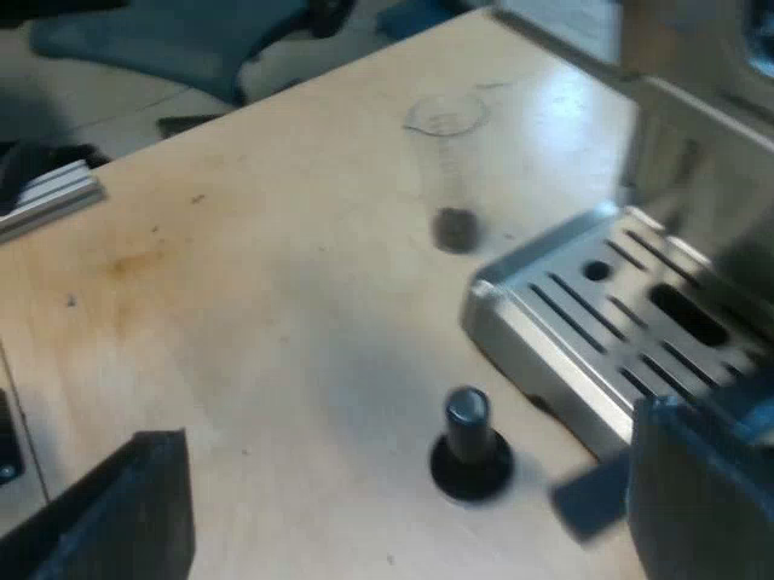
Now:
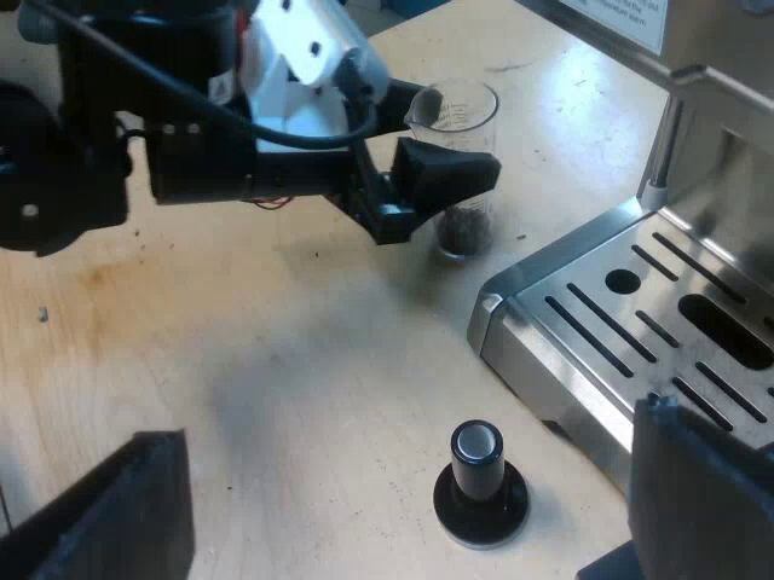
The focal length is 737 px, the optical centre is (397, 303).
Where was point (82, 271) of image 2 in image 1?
[105, 262]
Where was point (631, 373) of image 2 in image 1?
[606, 351]
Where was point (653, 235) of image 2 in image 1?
[627, 232]
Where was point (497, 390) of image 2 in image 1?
[486, 370]
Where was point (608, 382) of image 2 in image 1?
[585, 359]
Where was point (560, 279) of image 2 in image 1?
[543, 269]
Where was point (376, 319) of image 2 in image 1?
[377, 307]
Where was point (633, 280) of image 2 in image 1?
[607, 271]
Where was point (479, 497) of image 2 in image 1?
[469, 459]
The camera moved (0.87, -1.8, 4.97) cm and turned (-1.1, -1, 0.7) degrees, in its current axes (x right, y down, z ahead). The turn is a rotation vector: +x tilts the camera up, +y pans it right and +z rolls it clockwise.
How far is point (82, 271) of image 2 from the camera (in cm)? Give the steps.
Same point in image 1: (105, 262)
Lens distortion: small
Without the rotation = (105, 262) rotated by (1.1, 1, -0.7) degrees = (119, 252)
Disparity in x = 119 − 82 = 37 px
Pixels from centre = 119 − 397 = -278 px
Depth = (focal length × move right − pixels from centre × move ahead) ÷ disparity = (737 × 0.87 − (-278) × 4.97) ÷ 37 = (641.19 − (-1381.66)) ÷ 37 = 2022.85 ÷ 37 = 54.7 cm
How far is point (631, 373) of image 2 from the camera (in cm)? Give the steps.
Same point in image 1: (606, 351)
Lens distortion: small
Without the rotation = (606, 351) rotated by (1.1, 1, -0.7) degrees = (620, 334)
Disparity in y = 334 − 373 = -39 px
Pixels from centre = 334 − 303 = 31 px
Depth = (focal length × move down − pixels from centre × move ahead) ÷ disparity = (737 × (-1.8) − 31 × 4.97) ÷ (-39) = (-1326.6 − 154.07) ÷ (-39) = -1480.67 ÷ (-39) = 38.0 cm
